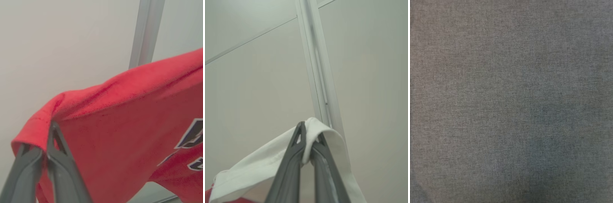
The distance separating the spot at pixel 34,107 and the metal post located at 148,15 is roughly 29 centimeters.
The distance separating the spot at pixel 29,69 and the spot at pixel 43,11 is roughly 9 centimeters.
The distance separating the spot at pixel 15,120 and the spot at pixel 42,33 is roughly 16 centimeters.
